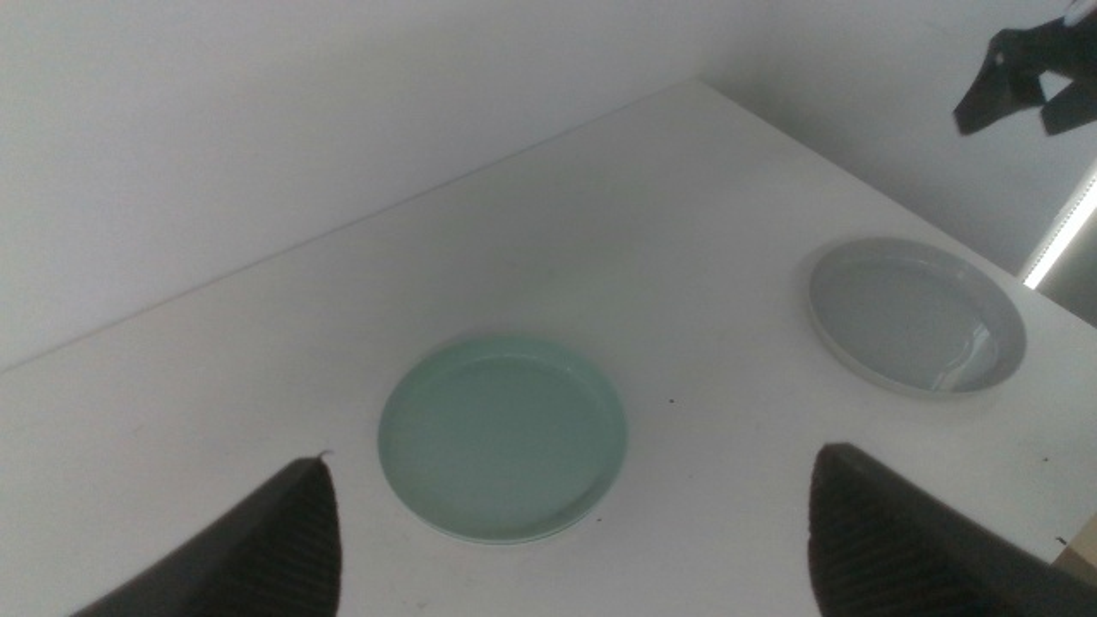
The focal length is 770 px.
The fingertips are 15.8 inches off the table.
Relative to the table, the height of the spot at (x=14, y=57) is 9.5 inches.
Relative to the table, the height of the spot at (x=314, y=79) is 6.2 inches.
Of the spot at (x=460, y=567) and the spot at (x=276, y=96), the spot at (x=276, y=96) is higher.
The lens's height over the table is 20.0 inches.
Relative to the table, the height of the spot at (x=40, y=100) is 8.2 inches.
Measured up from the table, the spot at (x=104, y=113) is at 7.3 inches.
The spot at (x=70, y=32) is 9.8 inches above the table.
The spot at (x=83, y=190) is 5.3 inches above the table.
